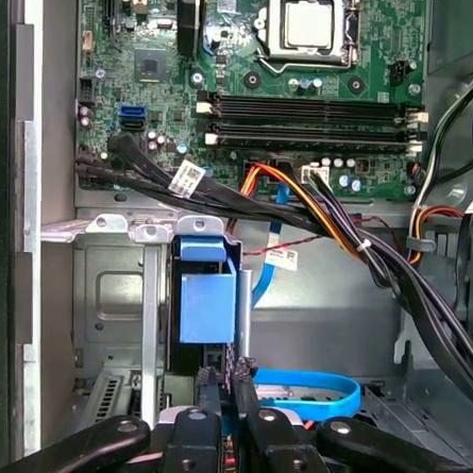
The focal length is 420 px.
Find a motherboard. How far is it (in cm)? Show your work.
Position in the image: (235, 66)
Edges: (78, 81), (422, 81)
Size in pixels = 422 - 78 = 344 px
Actual size: about 24.3 cm
Distance = focal length * actual size / size in pixels = 420 * 24.3 / 344 = 29.7 cm
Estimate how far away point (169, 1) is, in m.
0.28
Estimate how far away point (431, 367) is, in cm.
26.7
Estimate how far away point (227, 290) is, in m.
0.16
